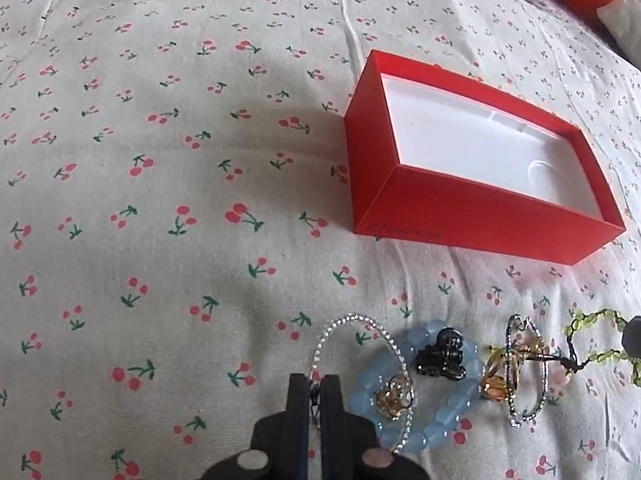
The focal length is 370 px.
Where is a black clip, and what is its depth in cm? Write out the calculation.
Location: (441, 360)
Opposite edges: (440, 330), (440, 377)
Size in pixels = 377 - 330 = 47 px
Real size ≈ 2.2 cm
Distance from the camera = focal length · real size / size in pixels = 370 · 2.2 / 47 = 17.3 cm
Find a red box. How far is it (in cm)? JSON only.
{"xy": [474, 213], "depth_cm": 17.4}
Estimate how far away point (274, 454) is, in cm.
8.2
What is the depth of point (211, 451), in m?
0.139
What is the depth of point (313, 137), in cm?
20.8
